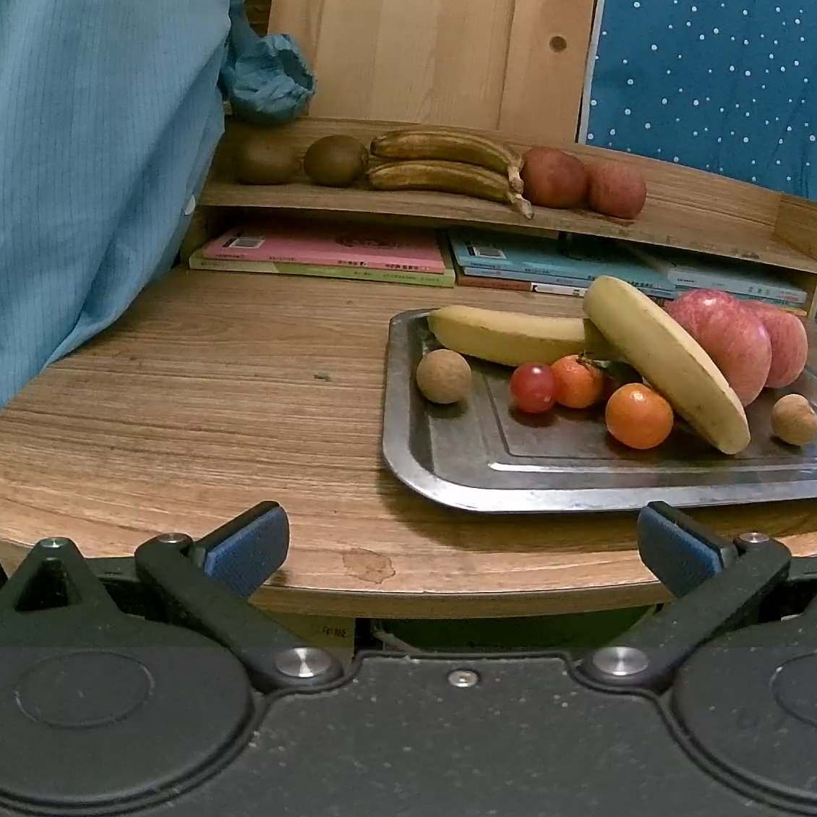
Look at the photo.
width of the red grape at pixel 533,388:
2.2 cm
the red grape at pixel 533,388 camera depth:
25.8 cm
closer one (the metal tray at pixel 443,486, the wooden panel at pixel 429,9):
The metal tray
